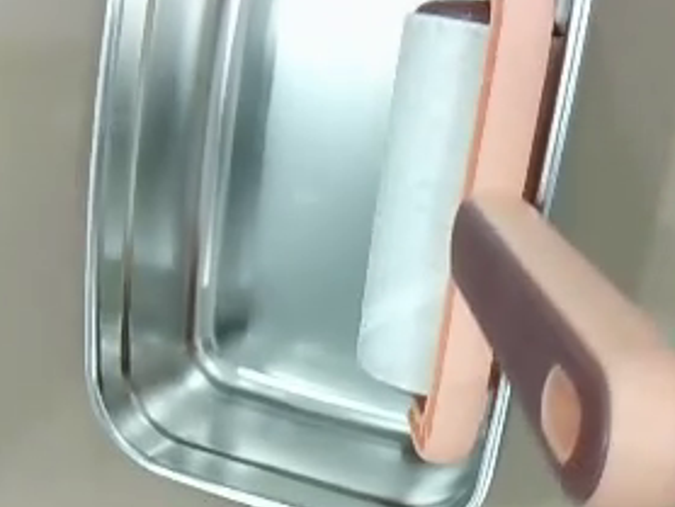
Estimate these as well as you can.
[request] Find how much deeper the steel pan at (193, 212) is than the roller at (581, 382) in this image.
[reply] 17.9 centimetres
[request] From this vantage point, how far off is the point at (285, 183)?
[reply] 28.7 centimetres
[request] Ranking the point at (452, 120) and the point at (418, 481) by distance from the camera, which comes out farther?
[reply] the point at (418, 481)
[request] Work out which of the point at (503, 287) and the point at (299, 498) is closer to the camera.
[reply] the point at (503, 287)
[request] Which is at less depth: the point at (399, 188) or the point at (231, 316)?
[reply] the point at (399, 188)
